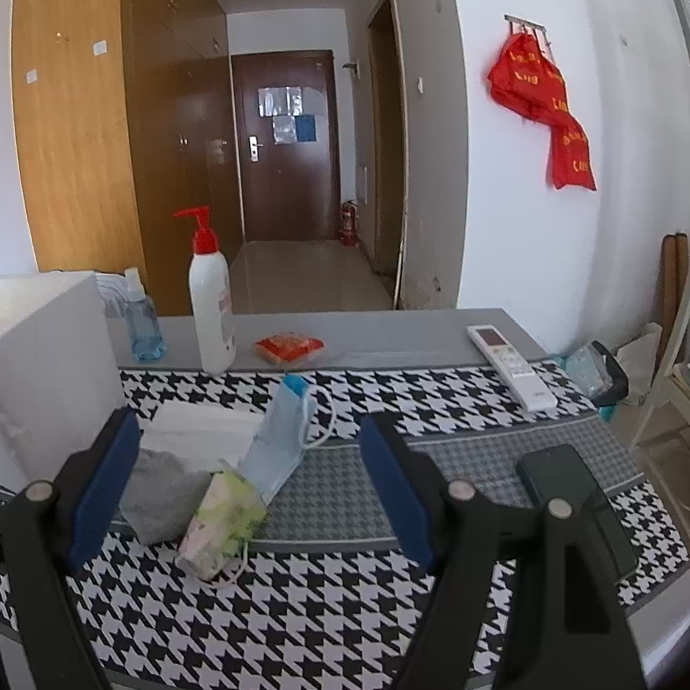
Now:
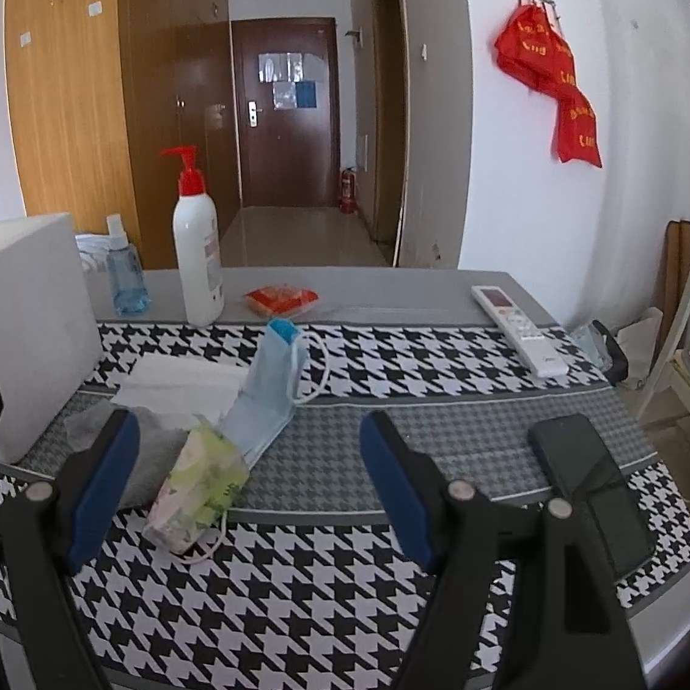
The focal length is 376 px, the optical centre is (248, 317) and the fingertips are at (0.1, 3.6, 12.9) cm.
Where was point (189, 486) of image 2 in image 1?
[216, 522]
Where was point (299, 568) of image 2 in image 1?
[312, 588]
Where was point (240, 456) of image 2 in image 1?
[259, 495]
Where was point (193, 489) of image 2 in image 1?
[219, 525]
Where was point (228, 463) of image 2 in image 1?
[250, 503]
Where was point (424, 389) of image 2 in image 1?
[421, 428]
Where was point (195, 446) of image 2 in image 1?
[220, 488]
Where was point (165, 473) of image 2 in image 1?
[192, 511]
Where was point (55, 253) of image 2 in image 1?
[82, 312]
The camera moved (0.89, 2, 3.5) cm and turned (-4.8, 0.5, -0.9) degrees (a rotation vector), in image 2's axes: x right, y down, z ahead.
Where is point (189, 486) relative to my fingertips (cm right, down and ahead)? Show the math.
Match in image 1: (216, 522)
Lens distortion: noticeable, but triangulation still works here
With the camera's turn undone = (216, 522) rotated by (4.8, -0.5, 0.9) degrees = (211, 482)
Parallax in x = 211 − 189 = 22 px
Pixels from centre = 211 − 248 = -37 px
Depth = (focal length × move right − pixels from centre × move ahead) / parallax = (376 × 0.89 − (-37) × 3.5) / 22 = (334.64 − (-129.5)) / 22 = 464.14 / 22 = 21.1 cm
Right of the camera ≈ -3.6 cm
Down from the camera ≈ 10.4 cm
From the fingertips = (right, down, depth) − fingertips = (-3.6, 10.4, 21.1) − (0.1, 3.6, 12.9) = (-3.7, 6.8, 8.2) cm
Is that point where the fingertips would close? no
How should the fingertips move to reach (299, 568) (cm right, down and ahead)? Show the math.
Match in image 1: (312, 588)
Lens distortion: too large to triangulate
Estimated depth ≈ 18.5 cm
Right of the camera ≈ 3.0 cm
Down from the camera ≈ 14.9 cm
From the fingertips = (right, down, depth) − fingertips = (3.0, 14.9, 18.5) − (0.1, 3.6, 12.9) = (2.9, 11.3, 5.6) cm
Is that point where the fingertips would close? no
